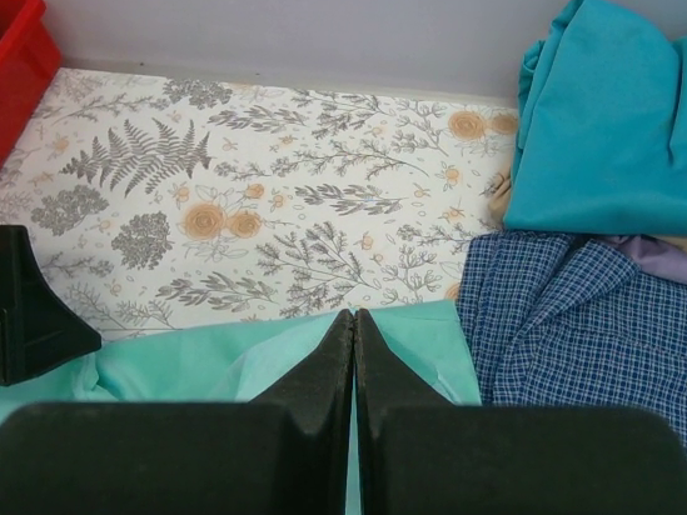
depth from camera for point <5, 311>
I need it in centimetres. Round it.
~30 centimetres.

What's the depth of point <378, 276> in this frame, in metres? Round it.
~0.45 metres.

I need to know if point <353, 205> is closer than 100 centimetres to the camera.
Yes.

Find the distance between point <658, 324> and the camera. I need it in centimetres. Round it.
~39 centimetres.

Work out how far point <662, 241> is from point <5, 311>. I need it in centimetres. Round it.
~49 centimetres.

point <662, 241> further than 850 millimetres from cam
No.

